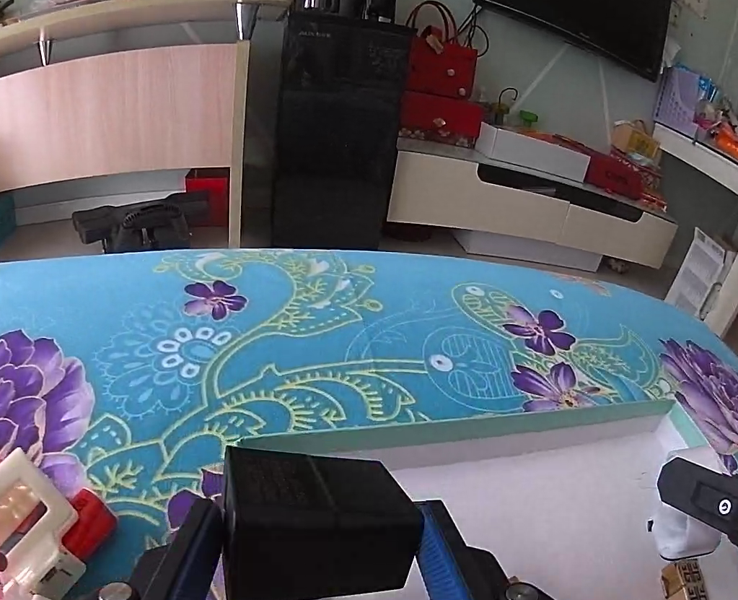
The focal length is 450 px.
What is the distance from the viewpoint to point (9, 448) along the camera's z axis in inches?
6.60

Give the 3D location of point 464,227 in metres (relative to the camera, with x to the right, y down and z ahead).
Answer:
(0.311, -0.242, 1.420)

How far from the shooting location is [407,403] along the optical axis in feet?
0.82

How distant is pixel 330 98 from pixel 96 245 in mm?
823

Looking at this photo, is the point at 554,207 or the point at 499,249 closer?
the point at 554,207

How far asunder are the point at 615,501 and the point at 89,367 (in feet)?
1.06

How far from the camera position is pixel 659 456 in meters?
0.25

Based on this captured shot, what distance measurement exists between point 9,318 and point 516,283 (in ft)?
1.40

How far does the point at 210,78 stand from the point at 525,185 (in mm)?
1032

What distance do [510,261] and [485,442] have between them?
146.5cm

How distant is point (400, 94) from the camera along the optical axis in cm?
111.1

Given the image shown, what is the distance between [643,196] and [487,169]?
2.861 ft

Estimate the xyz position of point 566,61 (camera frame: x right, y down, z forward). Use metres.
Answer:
(0.831, -1.024, 1.528)

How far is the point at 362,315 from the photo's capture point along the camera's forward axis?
0.31 m

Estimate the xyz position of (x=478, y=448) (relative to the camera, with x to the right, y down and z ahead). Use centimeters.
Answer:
(5.8, 7.4, 21.5)

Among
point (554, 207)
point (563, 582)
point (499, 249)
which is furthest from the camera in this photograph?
point (499, 249)

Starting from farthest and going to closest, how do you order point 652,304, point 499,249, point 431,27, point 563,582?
point 499,249 → point 431,27 → point 652,304 → point 563,582

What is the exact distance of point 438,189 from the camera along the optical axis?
4.346 feet

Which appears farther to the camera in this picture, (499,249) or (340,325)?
(499,249)

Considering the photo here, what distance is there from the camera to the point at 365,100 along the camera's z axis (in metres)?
1.11

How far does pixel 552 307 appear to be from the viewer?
374 mm

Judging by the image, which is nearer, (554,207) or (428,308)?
(428,308)

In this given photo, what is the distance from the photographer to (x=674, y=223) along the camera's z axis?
1615 millimetres
